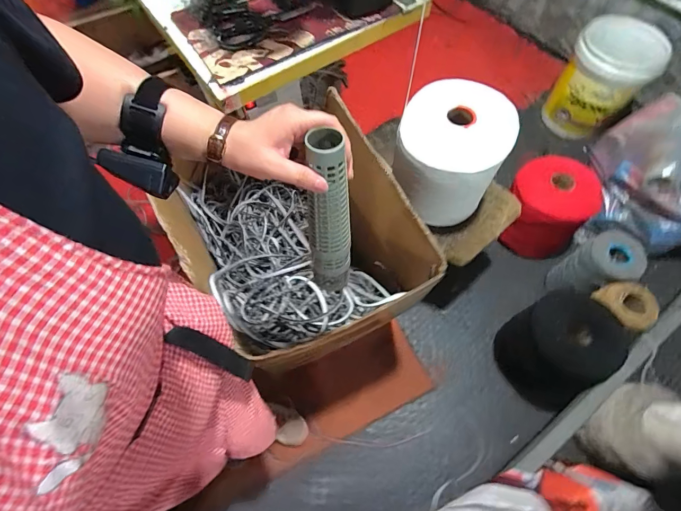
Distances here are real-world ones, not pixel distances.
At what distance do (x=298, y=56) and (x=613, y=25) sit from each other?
1.35 metres

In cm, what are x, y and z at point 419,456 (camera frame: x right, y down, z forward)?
(23.6, 59.8, 107.9)

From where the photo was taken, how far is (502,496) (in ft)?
2.58

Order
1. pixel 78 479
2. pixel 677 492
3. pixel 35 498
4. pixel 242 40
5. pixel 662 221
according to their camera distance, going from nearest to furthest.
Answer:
pixel 35 498 → pixel 78 479 → pixel 242 40 → pixel 677 492 → pixel 662 221

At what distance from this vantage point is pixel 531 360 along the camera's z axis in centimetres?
114.6

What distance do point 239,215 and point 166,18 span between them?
0.47m

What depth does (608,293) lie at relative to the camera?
3.325 feet

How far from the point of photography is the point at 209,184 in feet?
3.82

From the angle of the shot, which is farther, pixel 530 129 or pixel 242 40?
pixel 530 129

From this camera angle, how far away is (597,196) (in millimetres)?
1095

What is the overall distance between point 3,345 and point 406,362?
113.5cm

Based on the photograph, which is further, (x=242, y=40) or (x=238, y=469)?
(x=238, y=469)

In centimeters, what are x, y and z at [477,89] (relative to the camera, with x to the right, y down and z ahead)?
(30.6, -37.2, 81.3)

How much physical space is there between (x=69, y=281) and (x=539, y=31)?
2.17 meters

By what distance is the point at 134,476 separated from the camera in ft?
1.29

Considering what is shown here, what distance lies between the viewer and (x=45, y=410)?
0.18m

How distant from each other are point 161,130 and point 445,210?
726 millimetres

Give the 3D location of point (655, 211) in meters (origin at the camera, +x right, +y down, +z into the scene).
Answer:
(1.030, -0.143, 1.185)

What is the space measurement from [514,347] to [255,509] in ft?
3.05

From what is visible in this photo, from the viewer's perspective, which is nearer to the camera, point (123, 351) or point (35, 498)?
point (35, 498)

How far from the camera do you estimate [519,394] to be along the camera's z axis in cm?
116.8

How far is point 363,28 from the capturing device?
2.465 feet

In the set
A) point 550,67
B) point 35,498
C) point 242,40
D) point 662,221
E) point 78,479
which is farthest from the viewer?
point 550,67
